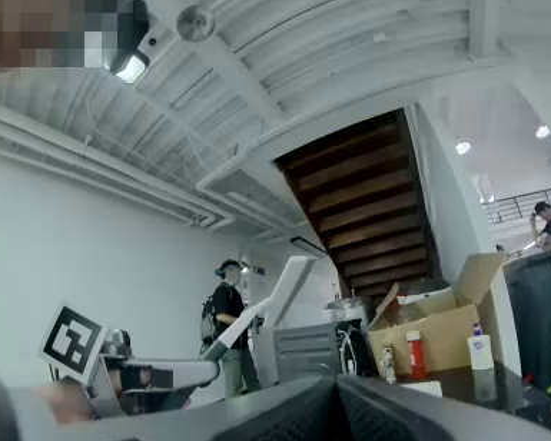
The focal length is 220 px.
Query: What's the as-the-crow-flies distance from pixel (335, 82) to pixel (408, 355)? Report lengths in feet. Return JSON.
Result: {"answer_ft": 6.5}
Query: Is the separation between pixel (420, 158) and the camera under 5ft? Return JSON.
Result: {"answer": false}
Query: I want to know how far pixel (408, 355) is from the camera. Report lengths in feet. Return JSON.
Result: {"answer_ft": 2.4}
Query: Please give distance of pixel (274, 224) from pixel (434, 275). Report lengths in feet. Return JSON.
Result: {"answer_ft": 7.8}
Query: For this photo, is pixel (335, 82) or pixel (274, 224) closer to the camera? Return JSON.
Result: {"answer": "pixel (335, 82)"}
